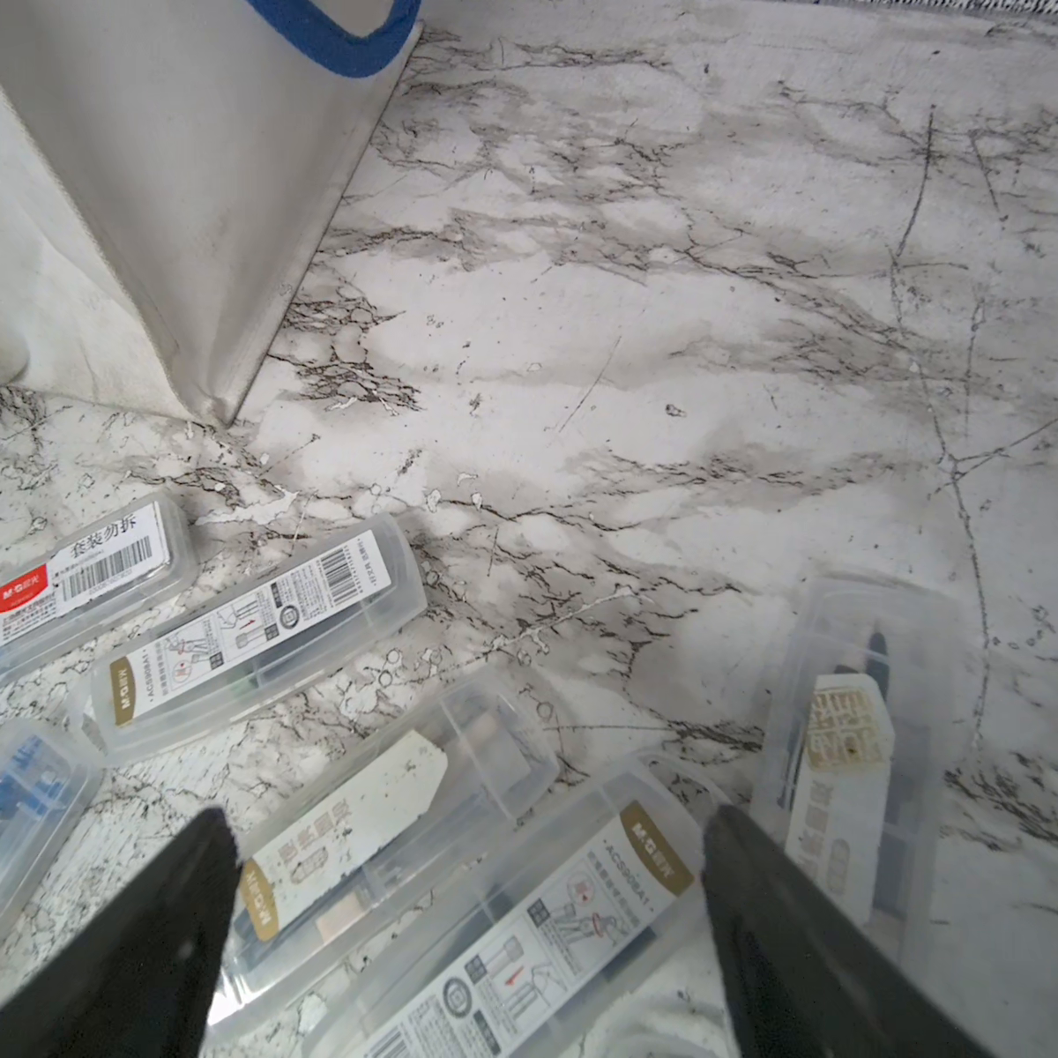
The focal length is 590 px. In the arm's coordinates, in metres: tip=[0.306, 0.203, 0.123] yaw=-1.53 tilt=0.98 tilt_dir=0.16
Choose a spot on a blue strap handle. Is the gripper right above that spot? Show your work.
Blue strap handle: at (342, 53)
Spot straight below the gripper: (523, 860)
Gap right in the image: about -0.060 m
Gap up in the image: about 0.282 m
Image right, in the arm's axes = (cos(yaw), sin(yaw)) = (cos(-1.53), sin(-1.53)) = (0.041, -0.999)
Image up, in the arm's axes = (-sin(yaw), cos(yaw)) = (0.999, 0.041)
Move = gap right * image right + gap up * image up = -0.060 * (0.041, -0.999) + 0.282 * (0.999, 0.041) = (0.279, 0.072) m
New position = tip + move = (0.306, 0.203) + (0.279, 0.072) = (0.585, 0.275) m
Length of the move = sqrt(0.279^2 + 0.072^2) = 0.288 m
Lined up (within 0.02 m)? 0.288 >= 0.02, so no
